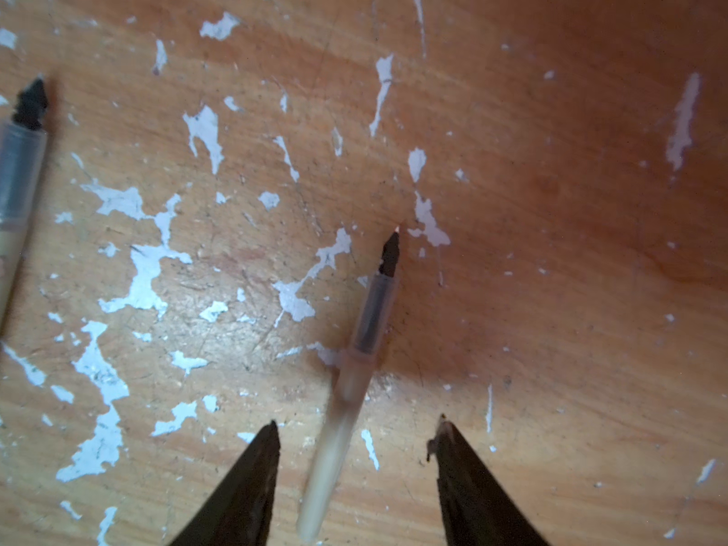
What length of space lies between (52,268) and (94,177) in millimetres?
36

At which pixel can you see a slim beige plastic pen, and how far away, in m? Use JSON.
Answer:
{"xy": [359, 369], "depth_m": 0.119}

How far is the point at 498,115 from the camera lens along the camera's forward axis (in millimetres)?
101

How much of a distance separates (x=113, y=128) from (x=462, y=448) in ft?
0.453

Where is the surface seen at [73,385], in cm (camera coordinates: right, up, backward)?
(-11.2, -4.1, -11.8)

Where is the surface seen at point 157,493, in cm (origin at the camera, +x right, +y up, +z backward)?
(-8.8, -8.8, -13.1)

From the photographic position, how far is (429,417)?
12.8 centimetres

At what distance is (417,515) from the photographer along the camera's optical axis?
0.139 meters

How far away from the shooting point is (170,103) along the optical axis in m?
0.096

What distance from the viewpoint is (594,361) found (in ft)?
0.410

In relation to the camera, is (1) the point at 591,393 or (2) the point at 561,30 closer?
(2) the point at 561,30

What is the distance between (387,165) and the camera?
0.103m

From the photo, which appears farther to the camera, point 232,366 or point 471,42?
point 232,366

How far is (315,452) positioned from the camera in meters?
0.129

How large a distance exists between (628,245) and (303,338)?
0.409ft

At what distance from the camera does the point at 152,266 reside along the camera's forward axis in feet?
0.354

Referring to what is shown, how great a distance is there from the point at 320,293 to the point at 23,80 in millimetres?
113
